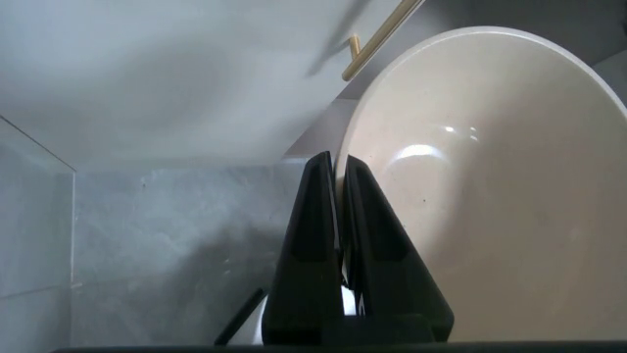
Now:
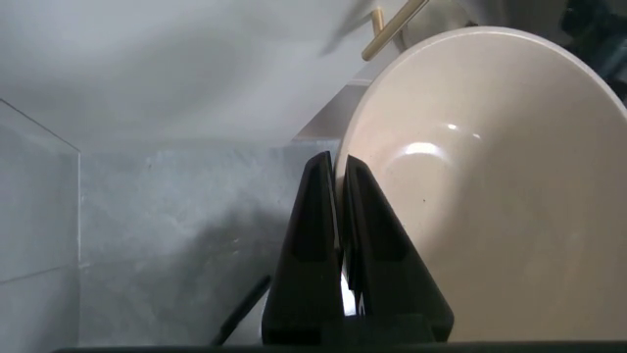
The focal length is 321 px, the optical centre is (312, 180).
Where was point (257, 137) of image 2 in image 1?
[248, 155]
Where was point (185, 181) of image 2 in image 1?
[178, 200]
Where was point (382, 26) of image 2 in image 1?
[359, 50]
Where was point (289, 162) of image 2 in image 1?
[280, 179]
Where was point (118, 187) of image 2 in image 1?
[112, 207]
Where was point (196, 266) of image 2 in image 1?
[189, 284]
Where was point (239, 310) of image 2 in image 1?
[232, 324]
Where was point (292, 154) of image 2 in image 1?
[283, 172]
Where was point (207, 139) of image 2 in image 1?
[200, 158]
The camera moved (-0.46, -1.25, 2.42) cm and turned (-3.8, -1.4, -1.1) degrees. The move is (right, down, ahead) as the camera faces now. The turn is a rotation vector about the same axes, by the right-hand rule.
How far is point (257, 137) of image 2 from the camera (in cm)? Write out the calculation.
Same point in image 1: (248, 155)
Lens distortion: small
Without the rotation = (248, 155) rotated by (3.8, 1.4, 1.1) degrees = (256, 132)
Disparity in y = 132 − 137 = -5 px, too small to triangulate
Estimated depth ≈ 64.4 cm
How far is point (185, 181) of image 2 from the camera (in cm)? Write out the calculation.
Same point in image 1: (178, 200)
Lens distortion: small
Without the rotation = (178, 200) rotated by (3.8, 1.4, 1.1) degrees = (187, 176)
Disparity in y = 176 − 181 = -5 px, too small to triangulate
Estimated depth ≈ 74.8 cm
